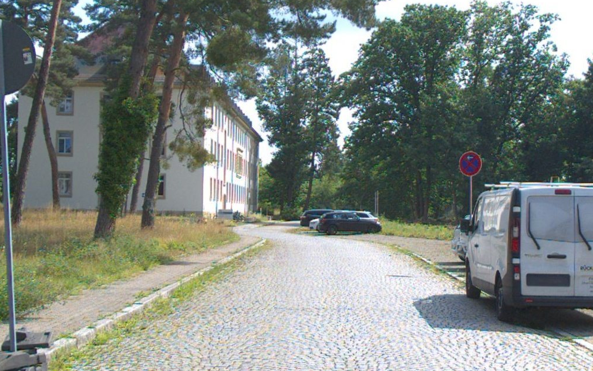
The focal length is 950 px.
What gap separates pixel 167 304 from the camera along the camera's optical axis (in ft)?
49.5

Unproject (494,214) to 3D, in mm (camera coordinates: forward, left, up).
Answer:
(14930, -3146, -437)

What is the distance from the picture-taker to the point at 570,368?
9.08m

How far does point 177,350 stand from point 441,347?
112 inches

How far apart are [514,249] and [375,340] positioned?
11.6 ft

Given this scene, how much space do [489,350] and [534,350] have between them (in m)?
0.63

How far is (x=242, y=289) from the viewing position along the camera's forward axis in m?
17.5

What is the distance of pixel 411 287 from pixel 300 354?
8860mm

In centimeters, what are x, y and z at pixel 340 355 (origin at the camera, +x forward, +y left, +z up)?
(960, -45, -165)

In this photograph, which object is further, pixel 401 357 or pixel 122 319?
pixel 122 319

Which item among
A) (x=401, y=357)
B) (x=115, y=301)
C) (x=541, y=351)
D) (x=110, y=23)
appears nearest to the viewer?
(x=401, y=357)

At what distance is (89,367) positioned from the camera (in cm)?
922

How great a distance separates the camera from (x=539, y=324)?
42.8 ft

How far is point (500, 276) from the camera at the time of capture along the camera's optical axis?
47.2ft

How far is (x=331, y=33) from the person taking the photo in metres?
27.5

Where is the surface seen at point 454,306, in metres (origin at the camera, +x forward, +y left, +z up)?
(14.83, -2.50, -1.83)

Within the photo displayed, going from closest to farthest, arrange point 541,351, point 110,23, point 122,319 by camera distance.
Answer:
point 541,351 < point 122,319 < point 110,23

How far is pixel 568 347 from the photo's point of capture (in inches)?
419

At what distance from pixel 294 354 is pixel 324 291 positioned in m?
7.27

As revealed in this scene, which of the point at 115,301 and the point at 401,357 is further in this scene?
the point at 115,301

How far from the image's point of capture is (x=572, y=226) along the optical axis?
13.2 metres

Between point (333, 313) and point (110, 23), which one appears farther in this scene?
point (110, 23)

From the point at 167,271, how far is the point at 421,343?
11324mm
